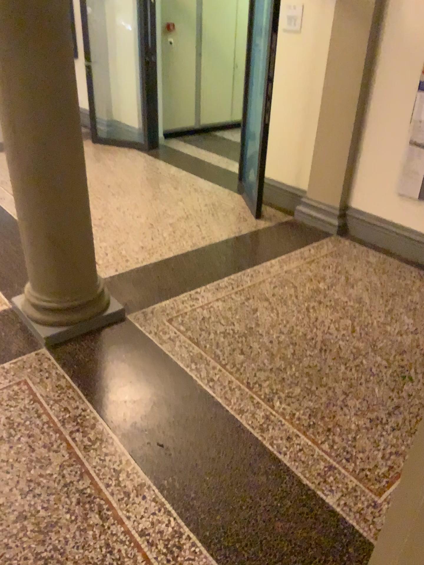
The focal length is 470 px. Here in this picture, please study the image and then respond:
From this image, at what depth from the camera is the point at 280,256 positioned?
12.7 ft

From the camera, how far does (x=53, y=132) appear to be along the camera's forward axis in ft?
7.76

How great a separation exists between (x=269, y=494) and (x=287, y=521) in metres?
0.13

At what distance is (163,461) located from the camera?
6.83ft

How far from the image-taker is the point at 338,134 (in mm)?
4051

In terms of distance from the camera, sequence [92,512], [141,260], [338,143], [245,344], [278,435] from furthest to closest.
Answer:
[338,143] → [141,260] → [245,344] → [278,435] → [92,512]

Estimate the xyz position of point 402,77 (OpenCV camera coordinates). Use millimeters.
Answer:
(1420, -1483, 3520)

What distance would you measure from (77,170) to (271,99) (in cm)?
266

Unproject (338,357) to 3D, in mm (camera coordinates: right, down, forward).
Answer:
(732, 469, 2729)

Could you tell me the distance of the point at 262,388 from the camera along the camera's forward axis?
8.19ft

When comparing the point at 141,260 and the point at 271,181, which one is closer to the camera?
the point at 141,260

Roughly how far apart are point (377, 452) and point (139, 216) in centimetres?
314

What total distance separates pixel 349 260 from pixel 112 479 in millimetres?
2614

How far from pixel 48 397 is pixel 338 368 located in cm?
156

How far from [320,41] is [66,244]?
9.11 feet

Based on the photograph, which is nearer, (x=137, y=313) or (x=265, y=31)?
(x=137, y=313)

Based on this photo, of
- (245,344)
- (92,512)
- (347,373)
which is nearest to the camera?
(92,512)

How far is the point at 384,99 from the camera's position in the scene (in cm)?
370

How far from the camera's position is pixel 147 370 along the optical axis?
2605mm

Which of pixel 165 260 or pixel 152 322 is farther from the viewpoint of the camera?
pixel 165 260

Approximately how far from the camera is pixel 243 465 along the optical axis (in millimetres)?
2078

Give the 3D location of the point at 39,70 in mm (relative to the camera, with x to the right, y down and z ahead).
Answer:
(-798, -959, 2203)

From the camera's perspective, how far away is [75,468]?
6.68ft
